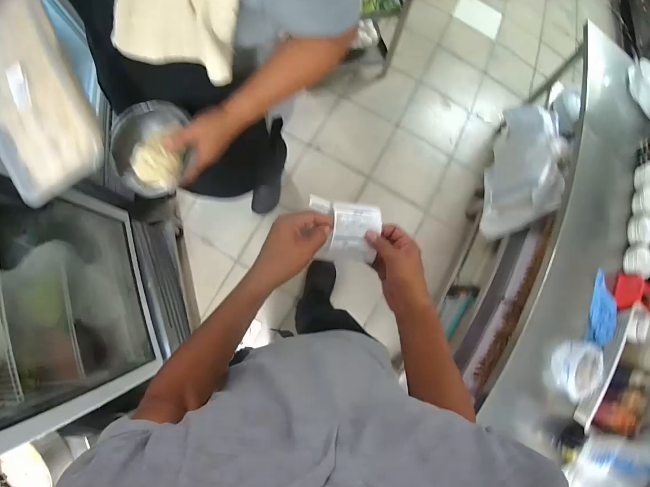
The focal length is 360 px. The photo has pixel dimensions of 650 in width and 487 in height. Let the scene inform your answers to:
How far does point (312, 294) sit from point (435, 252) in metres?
0.619

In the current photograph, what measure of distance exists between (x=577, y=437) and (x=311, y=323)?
35.54 inches

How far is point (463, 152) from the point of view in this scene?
1577mm

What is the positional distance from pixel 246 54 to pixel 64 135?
308 millimetres

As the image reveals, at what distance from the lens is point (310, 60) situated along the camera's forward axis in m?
0.474

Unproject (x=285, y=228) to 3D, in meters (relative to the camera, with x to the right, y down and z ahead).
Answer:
(-0.052, -0.020, 0.464)

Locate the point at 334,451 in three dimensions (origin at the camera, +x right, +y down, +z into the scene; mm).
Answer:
(12, 154, 230)

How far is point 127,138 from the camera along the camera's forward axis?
18.85 inches

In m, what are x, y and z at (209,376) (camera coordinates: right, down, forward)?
(-0.151, 0.182, 0.438)

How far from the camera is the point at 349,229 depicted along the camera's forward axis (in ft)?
1.721

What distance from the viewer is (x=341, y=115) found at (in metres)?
1.555

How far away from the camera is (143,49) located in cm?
37.3

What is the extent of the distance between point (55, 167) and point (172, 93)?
0.213 m

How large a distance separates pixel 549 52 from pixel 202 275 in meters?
2.422

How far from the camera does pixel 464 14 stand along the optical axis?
1638 millimetres

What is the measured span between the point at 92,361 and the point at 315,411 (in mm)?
902

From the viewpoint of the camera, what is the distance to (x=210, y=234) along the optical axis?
146.1 cm

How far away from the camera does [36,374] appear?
0.618m
